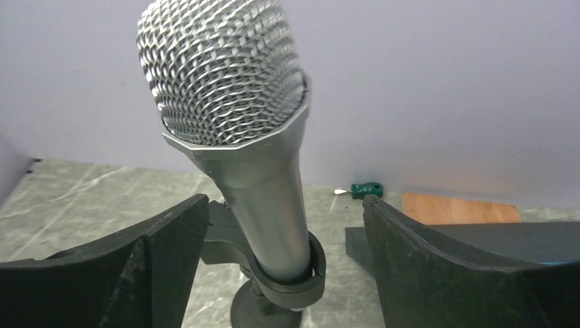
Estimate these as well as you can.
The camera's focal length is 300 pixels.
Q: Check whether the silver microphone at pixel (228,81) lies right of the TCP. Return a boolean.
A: false
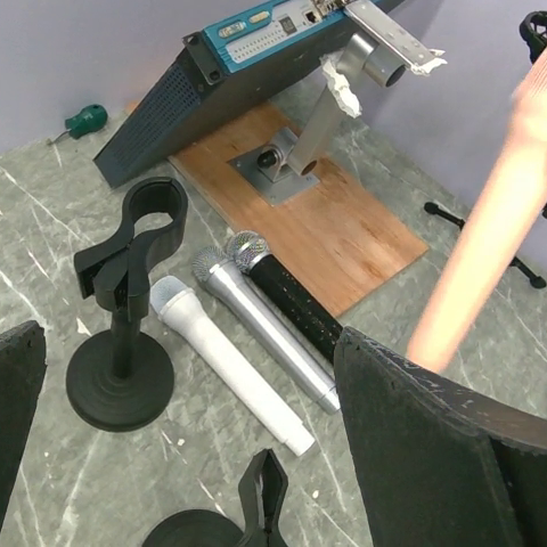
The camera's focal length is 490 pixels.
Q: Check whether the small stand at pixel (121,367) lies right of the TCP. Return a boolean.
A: false
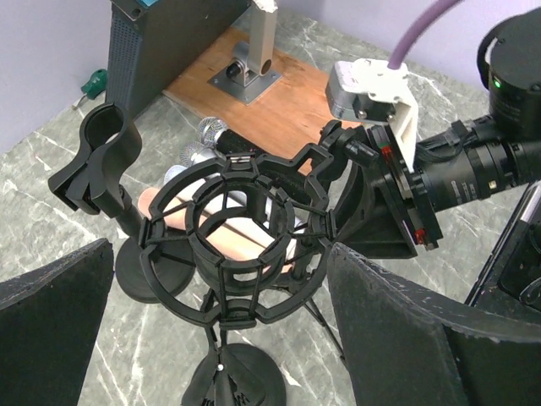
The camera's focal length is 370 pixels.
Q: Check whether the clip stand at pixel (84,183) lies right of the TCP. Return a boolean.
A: false
